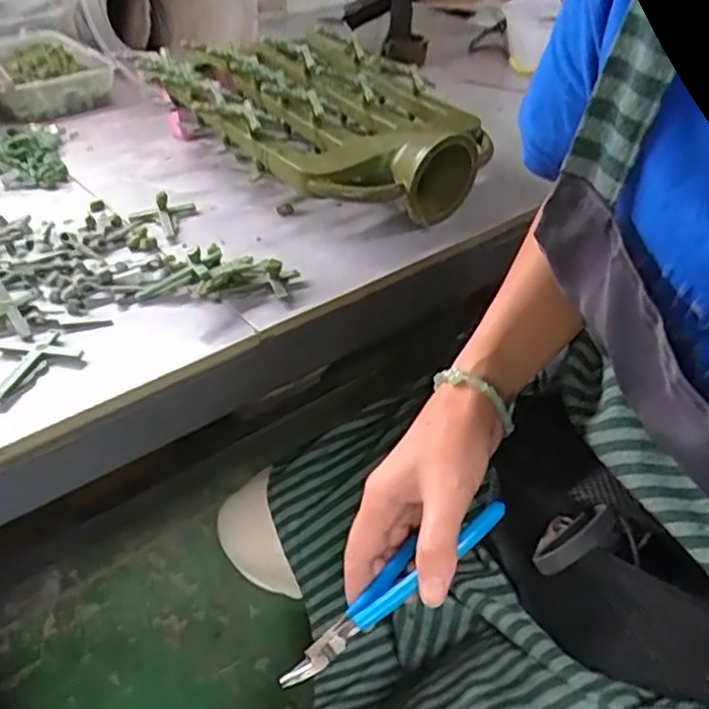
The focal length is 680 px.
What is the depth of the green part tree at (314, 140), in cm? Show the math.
Opposite edges: (136, 55), (443, 220)
True size ≈ 33.7 cm
Size in pixels = sqrt((443 - 136)^2 + (220 - 55)^2) = 349 px
Depth = focal length * true size / size in pixels = 680 * 33.7 / 349 = 65.7 cm
